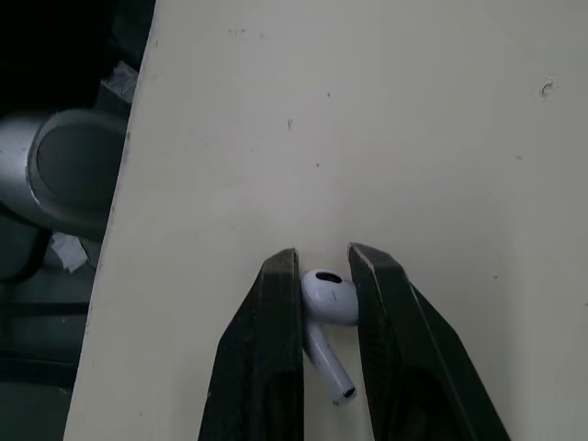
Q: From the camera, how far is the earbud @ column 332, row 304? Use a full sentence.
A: Along the camera's viewing axis, the earbud @ column 332, row 304 is 8.4 centimetres out.
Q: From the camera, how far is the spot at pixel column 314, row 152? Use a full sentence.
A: Along the camera's viewing axis, the spot at pixel column 314, row 152 is 11.4 centimetres out.
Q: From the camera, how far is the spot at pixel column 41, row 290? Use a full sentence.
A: Along the camera's viewing axis, the spot at pixel column 41, row 290 is 81.5 centimetres out.
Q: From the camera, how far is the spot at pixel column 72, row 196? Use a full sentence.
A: Along the camera's viewing axis, the spot at pixel column 72, row 196 is 27.0 centimetres out.
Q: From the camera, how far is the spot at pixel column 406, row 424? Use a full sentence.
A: Along the camera's viewing axis, the spot at pixel column 406, row 424 is 6.5 centimetres out.
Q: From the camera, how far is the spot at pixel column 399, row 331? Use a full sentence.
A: Along the camera's viewing axis, the spot at pixel column 399, row 331 is 6.5 centimetres out.
